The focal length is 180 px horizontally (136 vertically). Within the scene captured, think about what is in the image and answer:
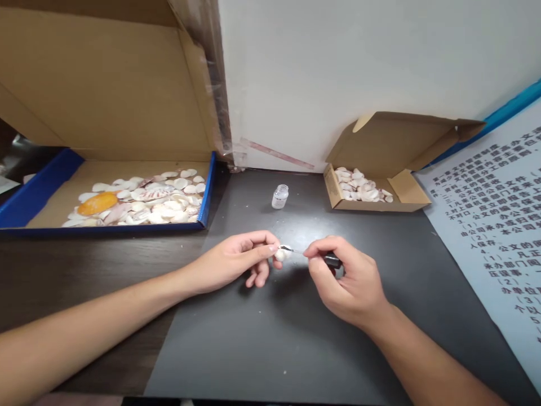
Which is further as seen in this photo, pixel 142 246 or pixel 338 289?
pixel 142 246

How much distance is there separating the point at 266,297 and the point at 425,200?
0.355m

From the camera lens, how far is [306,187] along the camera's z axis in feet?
1.213

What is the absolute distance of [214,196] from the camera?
0.338m

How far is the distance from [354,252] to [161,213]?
261mm

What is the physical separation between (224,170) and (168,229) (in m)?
0.184

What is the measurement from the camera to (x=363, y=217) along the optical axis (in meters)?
0.329

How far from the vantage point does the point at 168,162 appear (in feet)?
1.247

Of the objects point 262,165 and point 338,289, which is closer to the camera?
point 338,289

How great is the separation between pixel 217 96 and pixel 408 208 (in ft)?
1.375

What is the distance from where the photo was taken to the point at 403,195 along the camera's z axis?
365 millimetres

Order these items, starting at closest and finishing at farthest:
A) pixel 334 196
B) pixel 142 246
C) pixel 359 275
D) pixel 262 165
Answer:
pixel 359 275, pixel 142 246, pixel 334 196, pixel 262 165

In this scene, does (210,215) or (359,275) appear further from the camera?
(210,215)

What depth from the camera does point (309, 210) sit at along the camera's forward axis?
1.091 feet

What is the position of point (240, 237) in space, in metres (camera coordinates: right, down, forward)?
(-0.036, 0.056, 0.217)

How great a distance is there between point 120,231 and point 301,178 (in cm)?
34.2

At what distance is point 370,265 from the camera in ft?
0.537

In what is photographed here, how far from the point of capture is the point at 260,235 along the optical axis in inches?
8.92

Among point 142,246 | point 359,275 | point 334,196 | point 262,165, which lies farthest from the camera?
point 262,165

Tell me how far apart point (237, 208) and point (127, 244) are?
0.172 metres

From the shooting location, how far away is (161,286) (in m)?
0.185

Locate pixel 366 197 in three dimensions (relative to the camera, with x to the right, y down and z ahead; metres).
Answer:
(0.185, -0.014, 0.333)

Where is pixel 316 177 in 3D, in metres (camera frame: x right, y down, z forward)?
(0.102, -0.076, 0.389)
